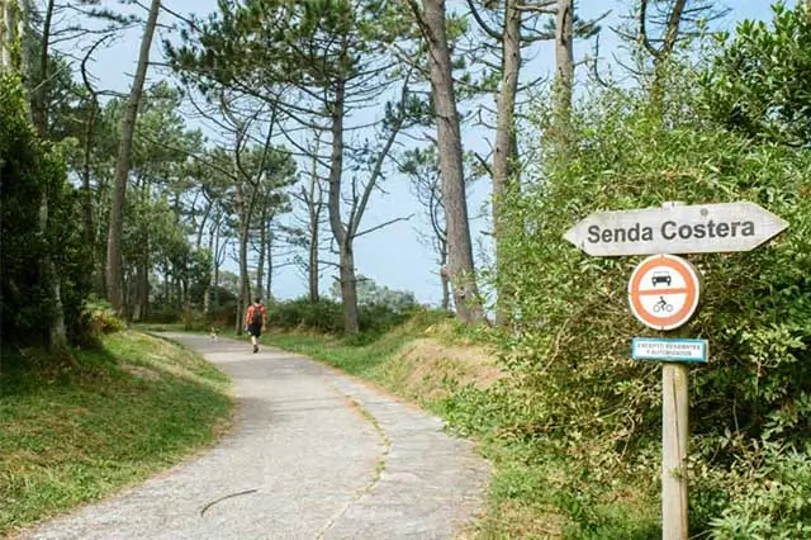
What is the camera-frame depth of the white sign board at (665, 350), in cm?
313.5
